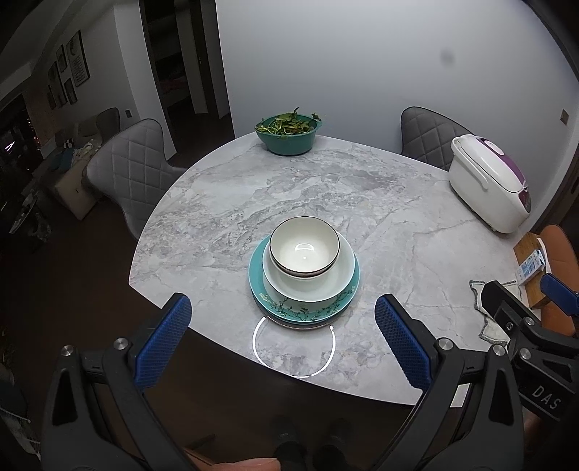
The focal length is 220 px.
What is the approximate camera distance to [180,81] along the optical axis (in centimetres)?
268.3

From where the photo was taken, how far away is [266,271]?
1.141ft

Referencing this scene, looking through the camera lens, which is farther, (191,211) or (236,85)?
(236,85)

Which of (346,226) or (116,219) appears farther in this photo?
(116,219)

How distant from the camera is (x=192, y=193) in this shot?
0.591 meters

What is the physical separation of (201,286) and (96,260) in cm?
168.8

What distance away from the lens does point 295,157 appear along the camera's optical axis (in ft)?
2.227

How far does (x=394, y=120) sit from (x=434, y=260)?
80.5 centimetres

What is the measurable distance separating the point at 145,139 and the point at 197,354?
1.115m

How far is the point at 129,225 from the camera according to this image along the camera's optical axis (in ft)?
2.663

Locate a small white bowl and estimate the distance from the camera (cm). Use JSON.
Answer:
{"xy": [305, 248], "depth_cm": 35.4}

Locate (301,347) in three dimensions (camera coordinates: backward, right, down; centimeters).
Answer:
(-33.8, 3.1, 19.2)

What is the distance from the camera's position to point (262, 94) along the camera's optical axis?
108.8 centimetres

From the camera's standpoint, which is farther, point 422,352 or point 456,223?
point 456,223

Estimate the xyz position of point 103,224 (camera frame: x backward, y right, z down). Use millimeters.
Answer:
(-1622, -1728, -86)

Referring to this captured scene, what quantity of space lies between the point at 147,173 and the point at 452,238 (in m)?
1.203

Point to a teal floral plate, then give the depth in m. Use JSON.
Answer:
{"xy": [308, 308], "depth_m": 0.339}

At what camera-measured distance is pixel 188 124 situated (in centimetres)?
256.4

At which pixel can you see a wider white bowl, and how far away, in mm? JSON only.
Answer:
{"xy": [340, 279], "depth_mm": 336}

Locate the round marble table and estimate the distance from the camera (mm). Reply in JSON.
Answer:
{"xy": [326, 196], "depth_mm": 557}

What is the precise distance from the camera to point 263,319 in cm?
37.2
